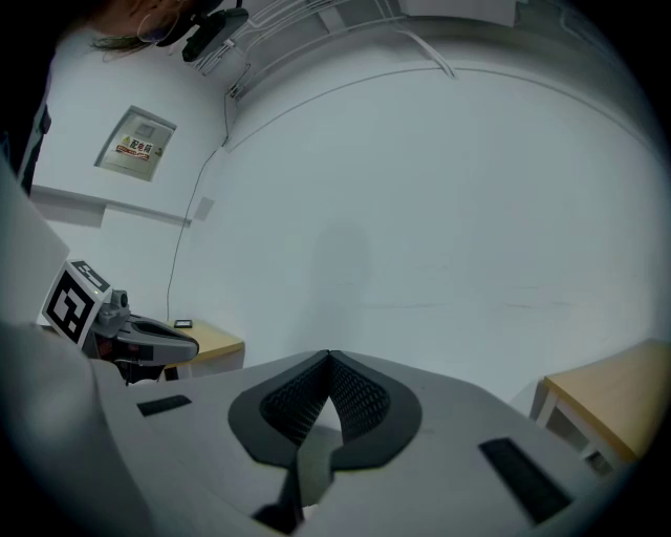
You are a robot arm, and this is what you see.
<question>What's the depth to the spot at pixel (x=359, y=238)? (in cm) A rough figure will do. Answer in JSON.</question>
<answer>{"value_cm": 50}</answer>
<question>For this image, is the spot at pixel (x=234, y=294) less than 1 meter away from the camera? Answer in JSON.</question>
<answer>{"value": true}</answer>
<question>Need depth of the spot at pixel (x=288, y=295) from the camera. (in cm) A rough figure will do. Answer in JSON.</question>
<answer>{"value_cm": 61}</answer>
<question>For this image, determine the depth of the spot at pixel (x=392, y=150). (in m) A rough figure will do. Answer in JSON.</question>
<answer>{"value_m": 0.46}</answer>
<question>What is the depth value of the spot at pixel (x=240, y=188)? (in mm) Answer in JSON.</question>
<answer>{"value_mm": 824}</answer>
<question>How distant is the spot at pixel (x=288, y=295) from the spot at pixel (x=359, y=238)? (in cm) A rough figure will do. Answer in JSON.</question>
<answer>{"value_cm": 35}</answer>
